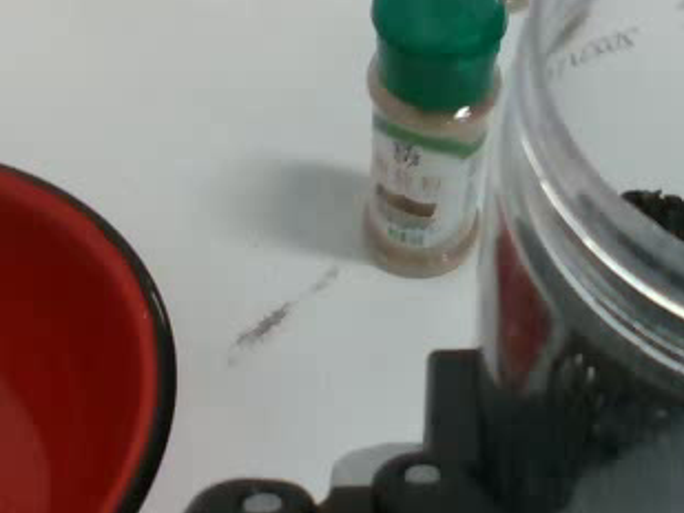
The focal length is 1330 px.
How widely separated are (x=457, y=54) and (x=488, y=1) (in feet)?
0.061

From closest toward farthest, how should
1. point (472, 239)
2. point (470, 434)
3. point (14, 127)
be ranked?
point (470, 434)
point (472, 239)
point (14, 127)

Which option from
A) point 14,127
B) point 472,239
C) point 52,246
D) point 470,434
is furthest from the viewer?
point 14,127

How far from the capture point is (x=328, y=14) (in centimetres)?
49.4

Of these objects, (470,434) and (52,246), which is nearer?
(470,434)

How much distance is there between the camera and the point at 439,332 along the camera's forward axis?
412mm

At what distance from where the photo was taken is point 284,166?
452mm

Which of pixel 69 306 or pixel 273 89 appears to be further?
pixel 273 89

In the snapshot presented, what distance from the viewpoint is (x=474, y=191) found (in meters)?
0.400

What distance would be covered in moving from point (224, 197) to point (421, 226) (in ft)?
0.247

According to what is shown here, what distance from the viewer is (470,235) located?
41.9cm

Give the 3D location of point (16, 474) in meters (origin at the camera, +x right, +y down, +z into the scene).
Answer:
(-0.089, 0.060, 0.379)

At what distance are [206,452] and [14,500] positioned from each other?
53mm

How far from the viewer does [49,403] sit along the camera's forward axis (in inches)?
15.02

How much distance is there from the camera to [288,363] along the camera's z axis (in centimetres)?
40.7

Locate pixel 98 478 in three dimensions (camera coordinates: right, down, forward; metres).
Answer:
(-0.060, 0.055, 0.341)

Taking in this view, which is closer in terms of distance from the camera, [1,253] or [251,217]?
[1,253]

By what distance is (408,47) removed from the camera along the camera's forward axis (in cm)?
34.6

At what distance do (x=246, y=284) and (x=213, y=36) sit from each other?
0.358 feet

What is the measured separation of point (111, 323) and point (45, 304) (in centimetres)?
3.2

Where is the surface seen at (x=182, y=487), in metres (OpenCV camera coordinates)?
(-0.045, 0.066, 0.385)

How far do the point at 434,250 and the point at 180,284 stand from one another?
8.0cm

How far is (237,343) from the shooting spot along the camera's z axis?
41.2 centimetres
